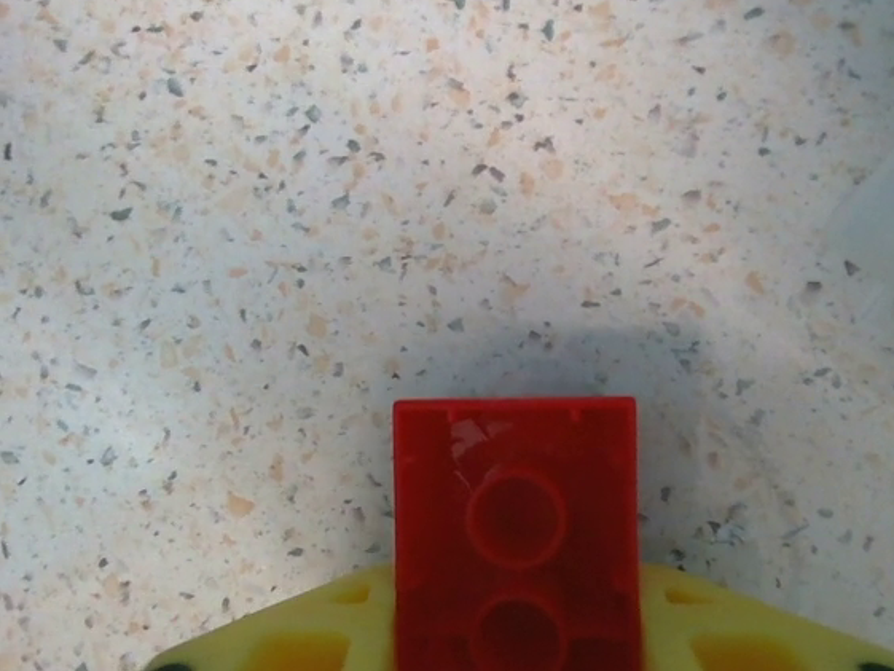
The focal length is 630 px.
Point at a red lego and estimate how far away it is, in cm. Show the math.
Pixel: (520, 636)
Endpoints: (395, 571), (636, 569)
Size in pixels = √((636 − 395)² + (571 − 569)²) = 241 px
Actual size ≈ 3.0 cm
Depth = focal length × actual size ÷ size in pixels = 630 × 3.0 ÷ 241 = 7.8 cm
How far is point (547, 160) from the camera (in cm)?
10.5
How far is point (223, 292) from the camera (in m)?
0.113
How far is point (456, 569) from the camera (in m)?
0.078
